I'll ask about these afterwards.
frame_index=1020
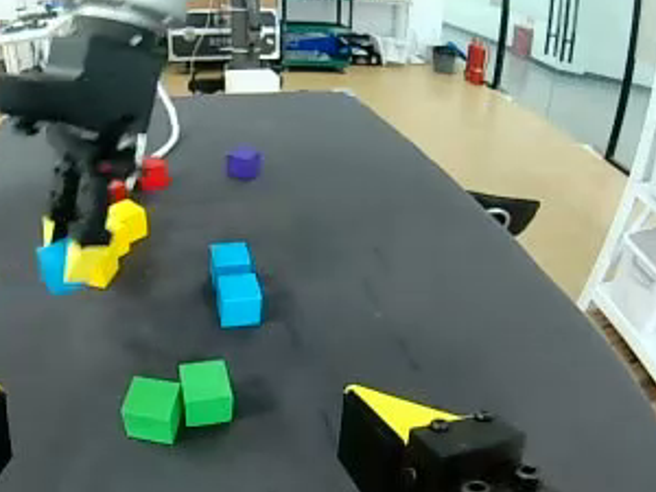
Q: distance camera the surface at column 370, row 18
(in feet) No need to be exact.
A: 15 feet.
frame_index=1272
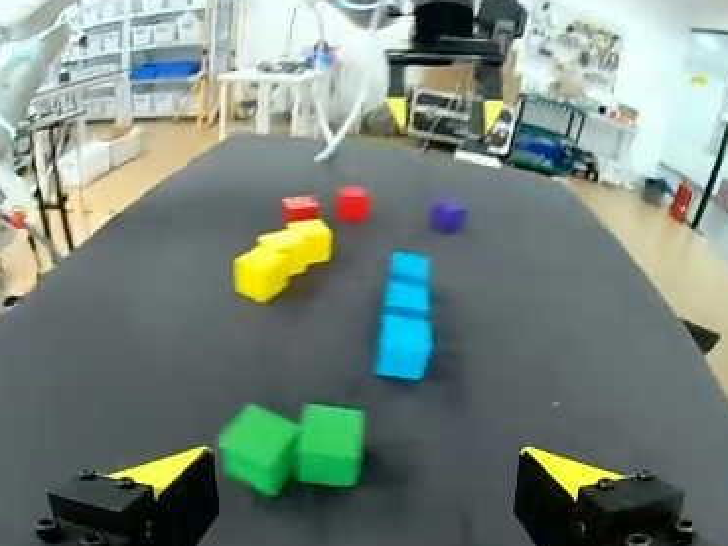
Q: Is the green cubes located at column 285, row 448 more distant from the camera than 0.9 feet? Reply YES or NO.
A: NO.
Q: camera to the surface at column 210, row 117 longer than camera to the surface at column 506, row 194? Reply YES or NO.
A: YES.
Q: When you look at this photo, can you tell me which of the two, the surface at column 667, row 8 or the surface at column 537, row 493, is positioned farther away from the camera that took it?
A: The surface at column 667, row 8.
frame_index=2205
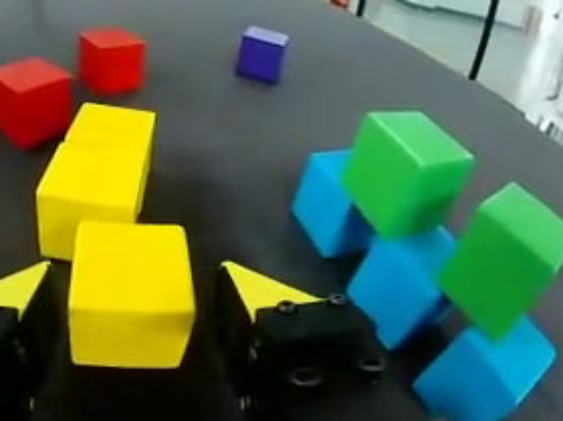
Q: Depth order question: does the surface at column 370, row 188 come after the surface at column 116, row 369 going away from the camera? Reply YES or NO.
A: YES.
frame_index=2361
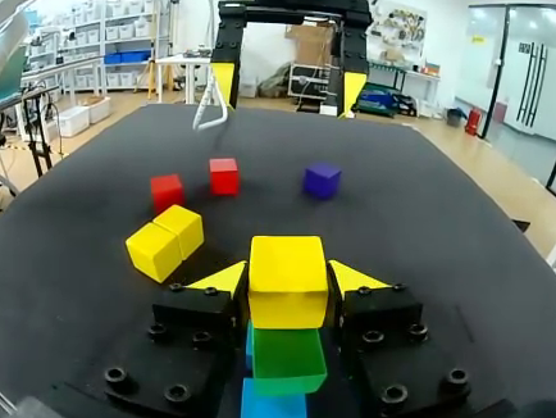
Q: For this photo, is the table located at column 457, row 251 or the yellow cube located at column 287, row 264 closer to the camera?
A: The yellow cube.
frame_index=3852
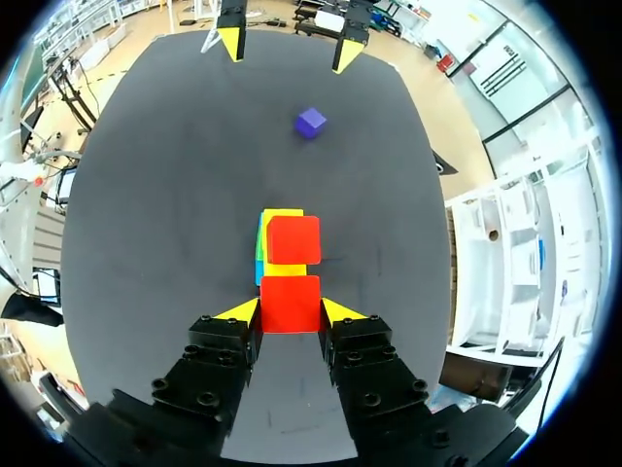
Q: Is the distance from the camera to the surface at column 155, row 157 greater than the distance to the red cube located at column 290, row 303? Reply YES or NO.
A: YES.
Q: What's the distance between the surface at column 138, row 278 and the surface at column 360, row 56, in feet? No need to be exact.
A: 2 feet.
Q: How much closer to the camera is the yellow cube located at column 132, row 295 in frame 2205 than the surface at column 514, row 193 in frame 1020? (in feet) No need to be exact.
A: 8 feet.
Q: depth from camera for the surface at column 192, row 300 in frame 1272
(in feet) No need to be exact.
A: 1 foot.
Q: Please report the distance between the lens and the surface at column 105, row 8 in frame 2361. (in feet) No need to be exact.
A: 10 feet.
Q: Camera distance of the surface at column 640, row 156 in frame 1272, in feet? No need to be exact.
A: 13 feet.
